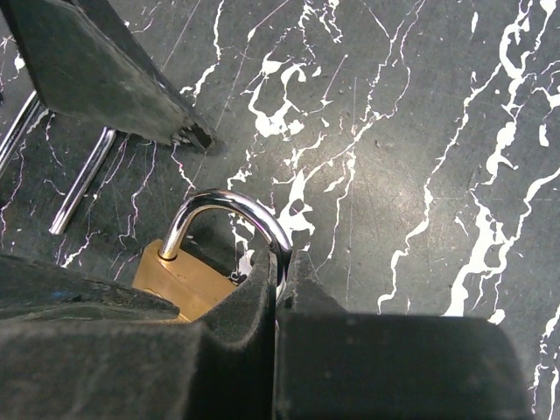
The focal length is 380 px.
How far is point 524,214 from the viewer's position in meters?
0.19

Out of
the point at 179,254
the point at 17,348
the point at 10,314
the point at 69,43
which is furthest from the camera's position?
the point at 179,254

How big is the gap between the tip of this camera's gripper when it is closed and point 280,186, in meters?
0.06

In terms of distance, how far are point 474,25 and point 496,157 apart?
2.75 inches

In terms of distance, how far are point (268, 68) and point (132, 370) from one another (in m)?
0.19

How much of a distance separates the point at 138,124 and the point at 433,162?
145 mm

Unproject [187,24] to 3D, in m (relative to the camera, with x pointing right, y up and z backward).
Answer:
(-0.048, 0.096, -0.201)

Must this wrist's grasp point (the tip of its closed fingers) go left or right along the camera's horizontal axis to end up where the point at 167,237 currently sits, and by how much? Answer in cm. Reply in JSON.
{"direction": "left", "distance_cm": 5.0}

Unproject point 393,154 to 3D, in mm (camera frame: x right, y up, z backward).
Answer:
(59, 29, -194)

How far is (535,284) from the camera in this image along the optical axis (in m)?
0.19

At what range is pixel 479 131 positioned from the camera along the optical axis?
0.19 m

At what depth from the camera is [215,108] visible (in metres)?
0.20

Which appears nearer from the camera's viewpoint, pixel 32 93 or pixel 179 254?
pixel 179 254

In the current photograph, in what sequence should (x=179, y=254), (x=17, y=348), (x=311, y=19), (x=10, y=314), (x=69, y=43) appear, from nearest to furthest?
1. (x=17, y=348)
2. (x=10, y=314)
3. (x=69, y=43)
4. (x=179, y=254)
5. (x=311, y=19)

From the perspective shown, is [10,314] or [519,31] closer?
[10,314]

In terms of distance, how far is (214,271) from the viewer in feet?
0.57

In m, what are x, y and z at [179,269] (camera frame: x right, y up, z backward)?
(-0.043, -0.026, -0.168)

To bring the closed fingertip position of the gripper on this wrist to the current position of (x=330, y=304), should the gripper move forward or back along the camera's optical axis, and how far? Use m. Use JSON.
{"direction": "back", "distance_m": 0.061}

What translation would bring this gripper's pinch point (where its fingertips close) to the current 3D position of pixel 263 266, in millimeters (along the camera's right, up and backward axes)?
(-8, 1, 28)

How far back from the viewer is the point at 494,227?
0.19 metres

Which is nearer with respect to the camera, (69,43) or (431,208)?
(69,43)

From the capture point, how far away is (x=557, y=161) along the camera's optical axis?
188 millimetres

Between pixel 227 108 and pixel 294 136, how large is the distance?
0.04 meters

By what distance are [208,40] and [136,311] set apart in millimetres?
141

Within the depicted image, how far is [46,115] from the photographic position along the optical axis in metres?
0.21

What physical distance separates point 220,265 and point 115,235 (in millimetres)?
58

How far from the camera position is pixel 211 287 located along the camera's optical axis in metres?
0.17
